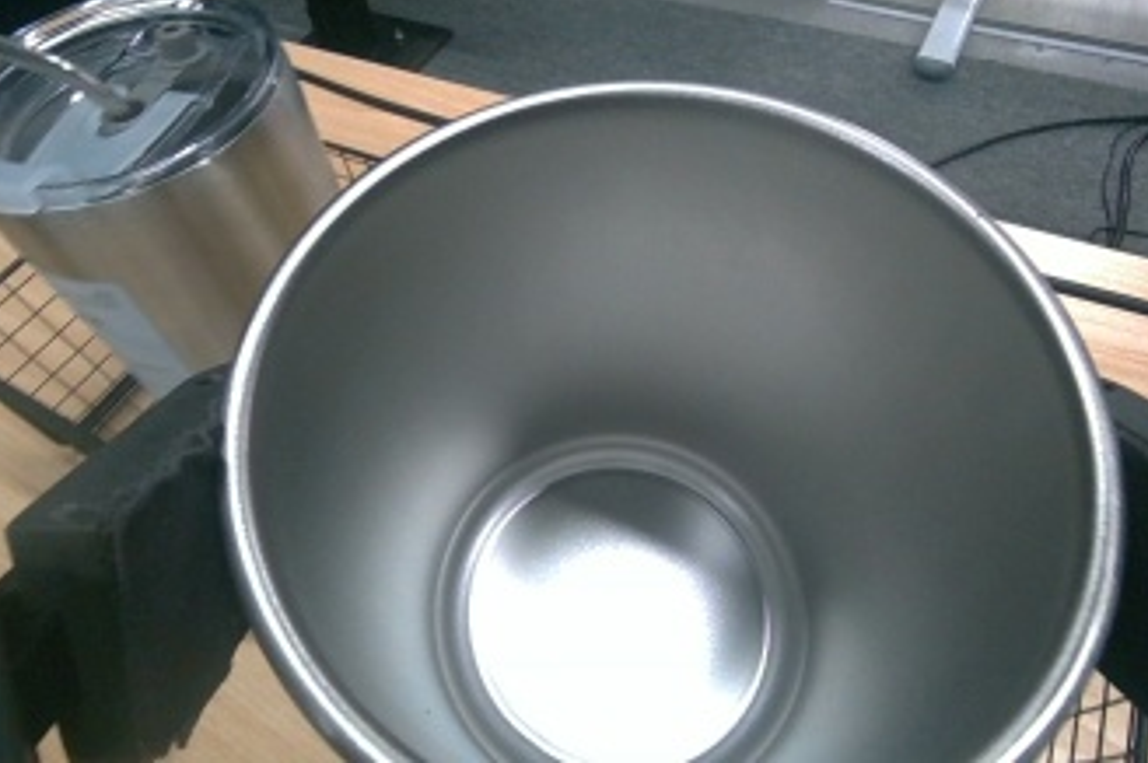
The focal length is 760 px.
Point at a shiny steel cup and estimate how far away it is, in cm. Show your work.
Pixel: (155, 204)
Edge pixels: (40, 270), (281, 45)
Size in pixels = √((281 - 40)² + (270 - 45)²) = 330 px
Real size ≈ 8.4 cm
Distance = focal length · real size / size in pixels = 760 · 8.4 / 330 = 19.3 cm
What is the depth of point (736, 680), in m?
0.100
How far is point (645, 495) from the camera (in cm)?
11.7
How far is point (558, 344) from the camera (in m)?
0.102
